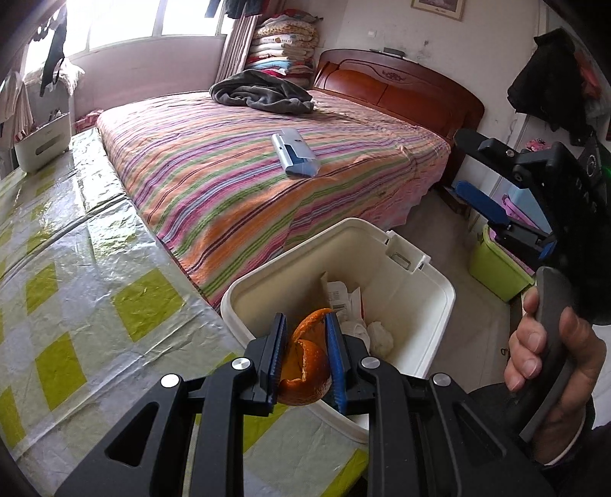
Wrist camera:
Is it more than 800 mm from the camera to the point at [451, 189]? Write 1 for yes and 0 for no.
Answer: 1
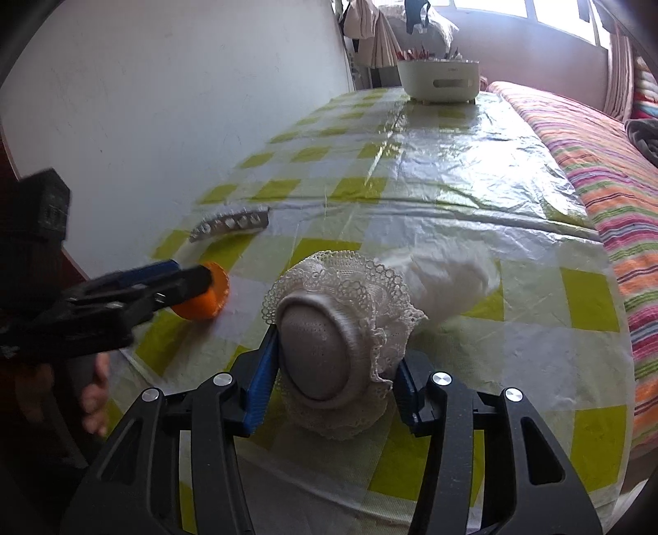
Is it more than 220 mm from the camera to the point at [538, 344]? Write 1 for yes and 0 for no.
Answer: 0
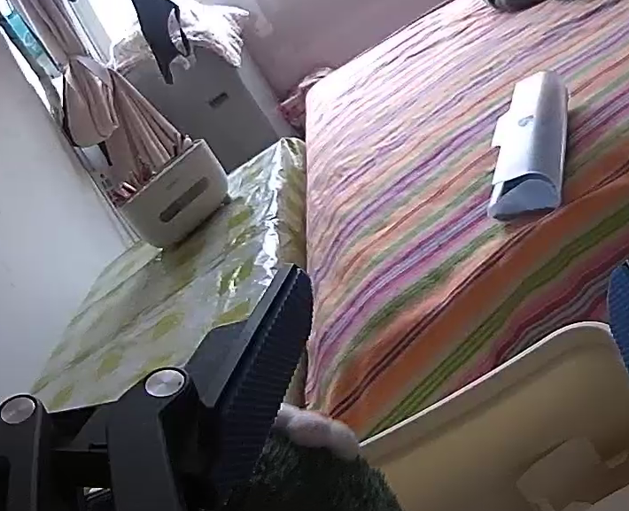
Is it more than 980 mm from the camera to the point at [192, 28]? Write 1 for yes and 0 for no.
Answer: 1
